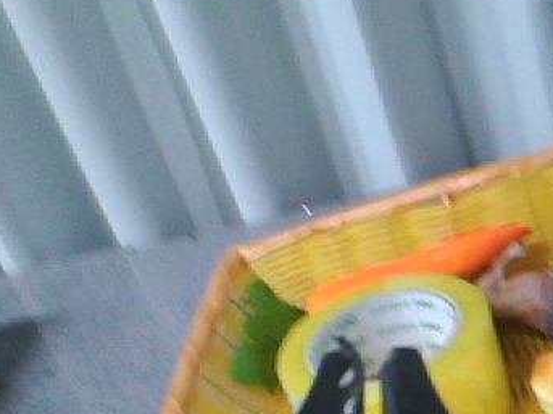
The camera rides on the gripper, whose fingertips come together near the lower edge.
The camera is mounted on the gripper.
To be in line with the tape, the fingertips should slide four centimetres right.
Looking down the gripper's axis, the fingertips are behind the tape by twenty-seven centimetres.
